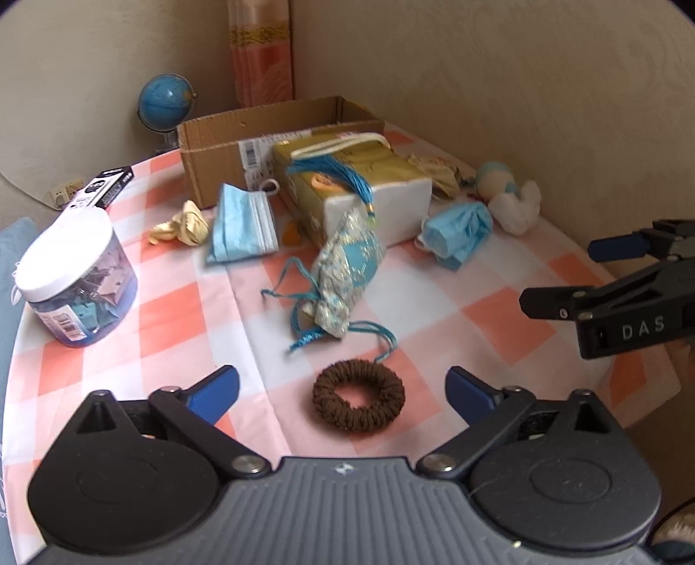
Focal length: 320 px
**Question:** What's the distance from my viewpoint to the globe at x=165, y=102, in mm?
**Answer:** 814

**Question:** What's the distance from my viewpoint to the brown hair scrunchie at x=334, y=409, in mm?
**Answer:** 158

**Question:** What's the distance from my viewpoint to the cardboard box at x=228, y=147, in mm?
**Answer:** 277

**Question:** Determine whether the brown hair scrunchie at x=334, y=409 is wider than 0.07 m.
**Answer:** No

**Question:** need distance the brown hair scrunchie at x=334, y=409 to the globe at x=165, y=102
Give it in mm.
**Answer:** 1114

